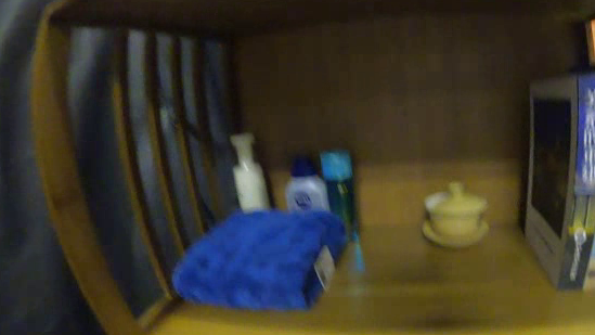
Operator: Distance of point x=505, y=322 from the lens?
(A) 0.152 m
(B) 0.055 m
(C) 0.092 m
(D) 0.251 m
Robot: (D) 0.251 m
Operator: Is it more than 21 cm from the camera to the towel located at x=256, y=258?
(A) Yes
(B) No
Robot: (A) Yes
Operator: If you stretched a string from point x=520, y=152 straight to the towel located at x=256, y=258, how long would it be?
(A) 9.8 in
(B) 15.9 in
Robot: (B) 15.9 in
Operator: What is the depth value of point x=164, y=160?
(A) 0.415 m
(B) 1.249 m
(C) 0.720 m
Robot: (A) 0.415 m
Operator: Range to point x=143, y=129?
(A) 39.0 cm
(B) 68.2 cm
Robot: (A) 39.0 cm
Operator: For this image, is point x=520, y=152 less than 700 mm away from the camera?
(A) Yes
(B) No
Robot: (A) Yes
